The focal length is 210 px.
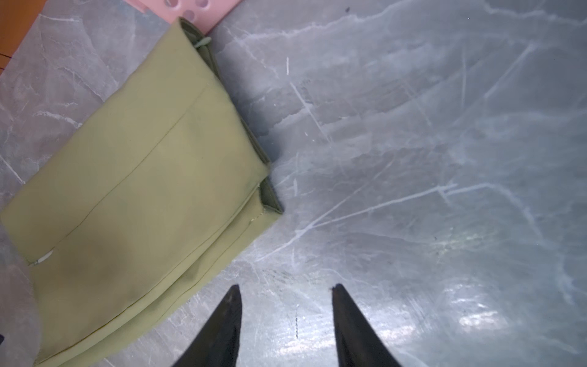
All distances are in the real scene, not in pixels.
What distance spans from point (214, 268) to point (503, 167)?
196 mm

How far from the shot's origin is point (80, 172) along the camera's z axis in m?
0.220

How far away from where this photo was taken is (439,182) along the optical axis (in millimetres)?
116

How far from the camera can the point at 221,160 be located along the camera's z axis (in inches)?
5.95

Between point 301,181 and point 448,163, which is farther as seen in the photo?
point 301,181

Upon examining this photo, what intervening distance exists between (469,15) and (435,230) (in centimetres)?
11.2

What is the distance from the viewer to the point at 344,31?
0.448 feet

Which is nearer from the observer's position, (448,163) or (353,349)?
(353,349)

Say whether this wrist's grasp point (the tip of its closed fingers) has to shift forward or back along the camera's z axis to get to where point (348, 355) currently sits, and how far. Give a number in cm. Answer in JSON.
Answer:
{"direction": "back", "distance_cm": 1.8}

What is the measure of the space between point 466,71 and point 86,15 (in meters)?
0.400

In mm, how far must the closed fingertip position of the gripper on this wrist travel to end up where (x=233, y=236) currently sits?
72

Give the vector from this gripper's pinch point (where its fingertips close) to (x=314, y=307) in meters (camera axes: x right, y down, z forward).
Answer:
(0.020, 0.034, 0.049)

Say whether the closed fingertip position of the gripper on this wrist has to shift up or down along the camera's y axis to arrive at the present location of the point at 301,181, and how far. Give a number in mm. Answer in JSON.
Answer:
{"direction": "up", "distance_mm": 48}

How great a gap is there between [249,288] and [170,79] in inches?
6.44

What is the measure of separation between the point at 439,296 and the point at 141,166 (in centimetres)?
24.3

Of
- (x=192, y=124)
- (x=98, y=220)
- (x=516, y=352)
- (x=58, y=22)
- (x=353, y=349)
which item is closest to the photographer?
(x=353, y=349)

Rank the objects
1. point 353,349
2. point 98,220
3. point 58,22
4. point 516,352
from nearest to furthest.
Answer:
point 353,349, point 516,352, point 98,220, point 58,22

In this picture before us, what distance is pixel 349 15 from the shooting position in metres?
0.135

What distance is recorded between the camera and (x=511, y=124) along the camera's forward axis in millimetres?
105

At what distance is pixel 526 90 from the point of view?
0.337 feet

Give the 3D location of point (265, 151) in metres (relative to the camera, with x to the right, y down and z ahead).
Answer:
(-0.017, -0.019, 0.159)

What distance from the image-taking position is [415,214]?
0.121m

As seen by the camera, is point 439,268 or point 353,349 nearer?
point 353,349

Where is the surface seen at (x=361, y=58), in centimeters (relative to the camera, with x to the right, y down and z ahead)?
(4.8, -7.2, 13.2)

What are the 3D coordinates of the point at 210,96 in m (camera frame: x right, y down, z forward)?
(-0.054, -0.054, 0.147)

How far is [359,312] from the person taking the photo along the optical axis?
0.075 m

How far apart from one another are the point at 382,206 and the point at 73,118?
373 mm
